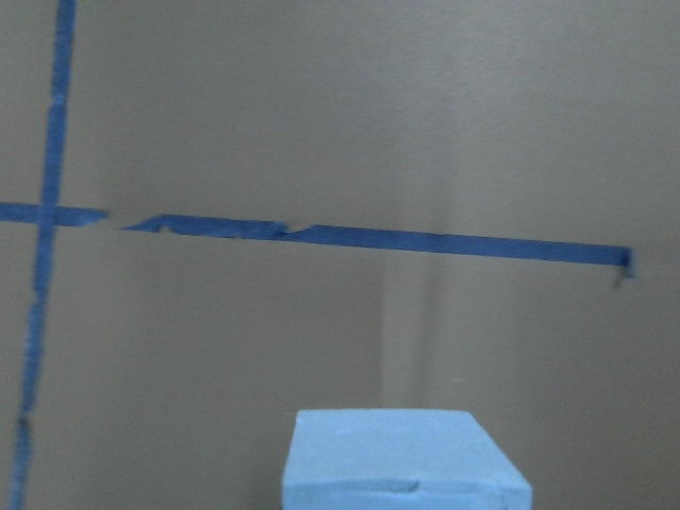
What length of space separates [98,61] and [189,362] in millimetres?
163

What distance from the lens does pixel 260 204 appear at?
25.4 cm

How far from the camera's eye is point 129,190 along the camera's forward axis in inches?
9.97

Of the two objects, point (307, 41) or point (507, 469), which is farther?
point (307, 41)

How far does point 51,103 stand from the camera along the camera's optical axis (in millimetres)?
254

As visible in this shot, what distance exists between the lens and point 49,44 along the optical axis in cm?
25.4

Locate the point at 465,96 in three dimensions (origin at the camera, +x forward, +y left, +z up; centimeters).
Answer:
(25.5, -6.5, 8.2)

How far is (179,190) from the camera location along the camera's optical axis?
0.254 meters

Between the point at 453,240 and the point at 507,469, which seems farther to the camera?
the point at 453,240

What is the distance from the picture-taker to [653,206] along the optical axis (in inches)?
10.05

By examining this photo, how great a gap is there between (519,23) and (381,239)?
0.134 meters

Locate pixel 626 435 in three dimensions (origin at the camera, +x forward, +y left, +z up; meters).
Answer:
(0.254, -0.148, -0.094)

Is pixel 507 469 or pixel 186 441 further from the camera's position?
pixel 186 441

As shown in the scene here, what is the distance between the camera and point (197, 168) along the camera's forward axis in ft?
0.833

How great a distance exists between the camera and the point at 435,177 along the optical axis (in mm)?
255

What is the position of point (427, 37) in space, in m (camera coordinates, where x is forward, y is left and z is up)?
(0.256, -0.045, 0.112)

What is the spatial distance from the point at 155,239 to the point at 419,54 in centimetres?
16.7

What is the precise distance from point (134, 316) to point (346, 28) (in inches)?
7.29

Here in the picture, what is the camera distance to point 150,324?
0.830ft

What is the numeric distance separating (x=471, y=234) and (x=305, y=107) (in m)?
0.108

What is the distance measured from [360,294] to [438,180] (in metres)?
0.072
